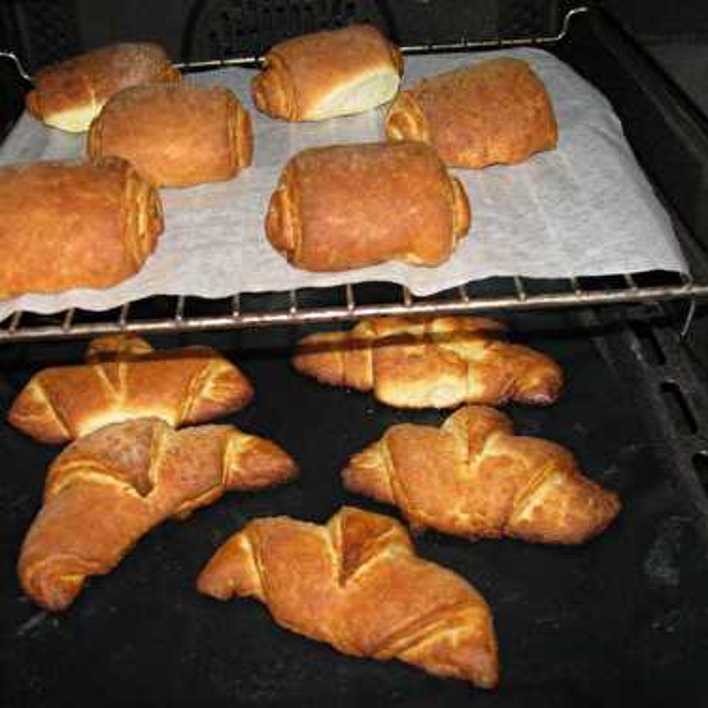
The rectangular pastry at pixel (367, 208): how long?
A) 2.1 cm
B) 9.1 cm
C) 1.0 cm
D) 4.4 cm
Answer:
B)
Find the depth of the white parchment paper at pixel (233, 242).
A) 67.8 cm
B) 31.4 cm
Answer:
A)
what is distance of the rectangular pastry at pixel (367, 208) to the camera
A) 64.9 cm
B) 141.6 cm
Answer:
A)
